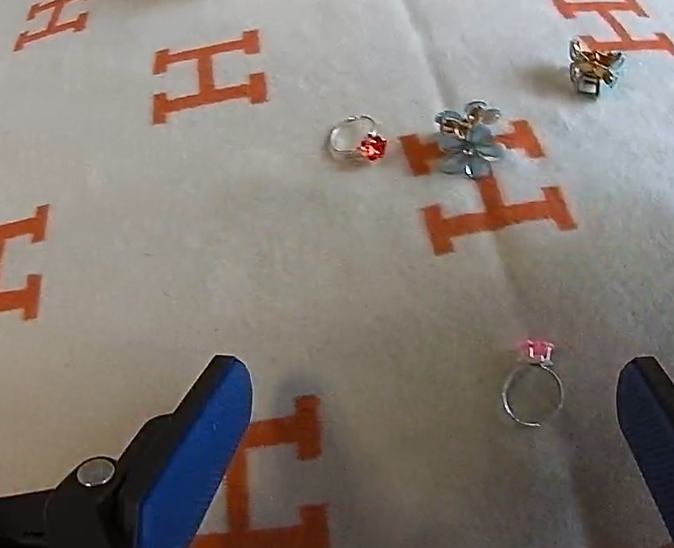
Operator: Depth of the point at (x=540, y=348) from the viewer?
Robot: roughly 13.6 centimetres
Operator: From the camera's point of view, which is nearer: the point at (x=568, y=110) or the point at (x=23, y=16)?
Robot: the point at (x=568, y=110)
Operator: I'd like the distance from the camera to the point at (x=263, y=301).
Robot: roughly 15.2 centimetres
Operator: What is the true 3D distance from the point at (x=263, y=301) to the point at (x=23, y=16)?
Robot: roughly 23.5 centimetres
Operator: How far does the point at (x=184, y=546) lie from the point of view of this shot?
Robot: roughly 8.4 centimetres
